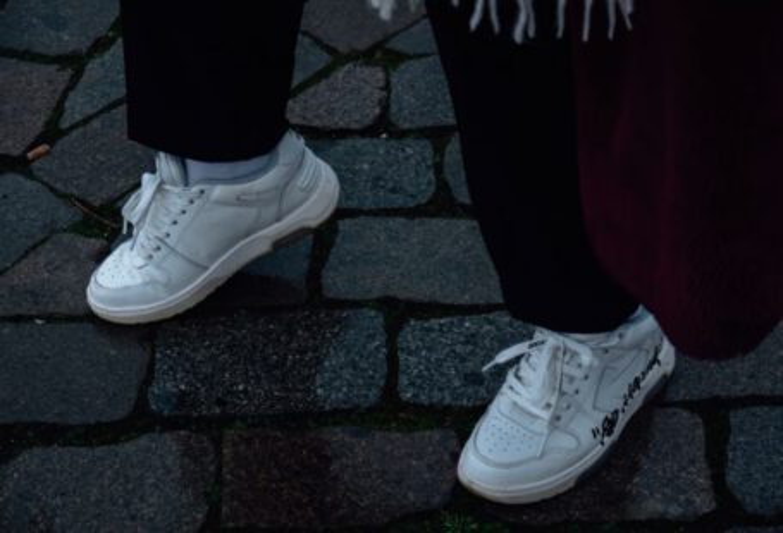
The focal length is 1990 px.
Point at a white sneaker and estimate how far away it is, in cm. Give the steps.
Pixel: (207, 232)
Edge pixels: (88, 298), (327, 165)
Apparent span = sqrt((327 - 88)^2 + (298 - 165)^2) = 274 px
Actual span ≈ 27.5 cm
Distance from the camera = focal length * actual span / apparent span = 1990 * 27.5 / 274 = 199.7 cm
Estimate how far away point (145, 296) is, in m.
1.992
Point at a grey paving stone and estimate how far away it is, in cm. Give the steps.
Pixel: (334, 477)
Edge pixels: (224, 483), (453, 470)
Apparent span = sqrt((453 - 224)^2 + (483 - 470)^2) = 229 px
Actual span ≈ 21.4 cm
Distance from the camera = focal length * actual span / apparent span = 1990 * 21.4 / 229 = 186.0 cm
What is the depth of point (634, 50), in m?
1.452
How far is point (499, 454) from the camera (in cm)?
181.7
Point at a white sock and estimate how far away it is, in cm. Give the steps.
Pixel: (226, 171)
Edge pixels: (188, 174), (269, 164)
Apparent span = sqrt((269 - 188)^2 + (174 - 164)^2) = 82 px
Actual span ≈ 8.1 cm
Distance from the camera = focal length * actual span / apparent span = 1990 * 8.1 / 82 = 196.6 cm
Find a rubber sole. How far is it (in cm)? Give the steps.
Pixel: (236, 257)
Edge pixels: (114, 322), (339, 191)
Apparent span = sqrt((339 - 114)^2 + (322 - 191)^2) = 260 px
Actual span ≈ 26.6 cm
Distance from the camera = focal length * actual span / apparent span = 1990 * 26.6 / 260 = 203.6 cm
